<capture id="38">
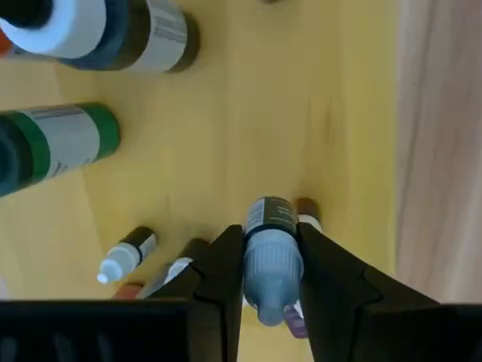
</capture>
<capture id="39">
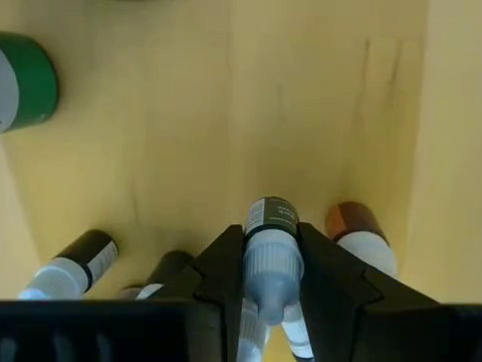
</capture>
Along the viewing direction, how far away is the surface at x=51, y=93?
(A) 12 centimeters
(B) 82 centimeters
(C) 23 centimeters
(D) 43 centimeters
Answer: (A) 12 centimeters
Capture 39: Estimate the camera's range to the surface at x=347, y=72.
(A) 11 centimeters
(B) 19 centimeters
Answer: (A) 11 centimeters
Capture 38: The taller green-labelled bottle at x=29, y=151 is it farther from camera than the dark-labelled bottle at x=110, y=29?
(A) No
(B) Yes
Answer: (B) Yes
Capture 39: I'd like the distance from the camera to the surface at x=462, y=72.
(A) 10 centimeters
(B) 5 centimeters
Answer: (A) 10 centimeters
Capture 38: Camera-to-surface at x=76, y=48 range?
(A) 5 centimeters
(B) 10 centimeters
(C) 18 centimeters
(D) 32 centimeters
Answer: (B) 10 centimeters
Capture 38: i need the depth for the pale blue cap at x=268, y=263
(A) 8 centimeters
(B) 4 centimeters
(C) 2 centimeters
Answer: (A) 8 centimeters
